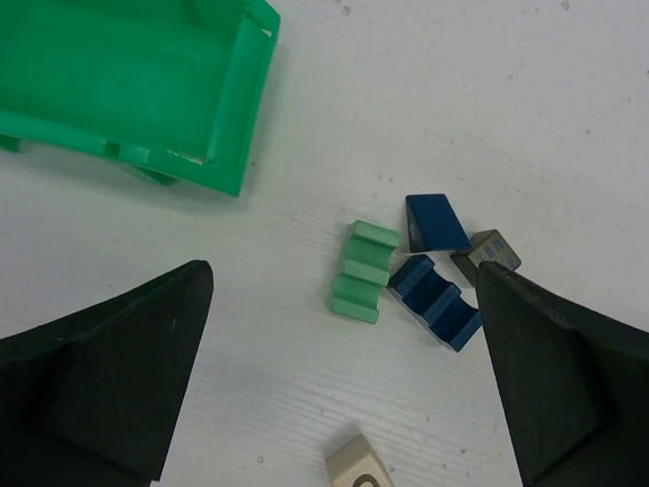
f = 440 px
Operator: If you push the green plastic bin @ (134, 49) toward the centre of the photo, on which side of it are you, right or left?
Robot: Left.
Operator: If the camera pans steadily, which direction, right or left, keeps the blue notched block @ (432, 297) in view the longest?
Robot: Right.
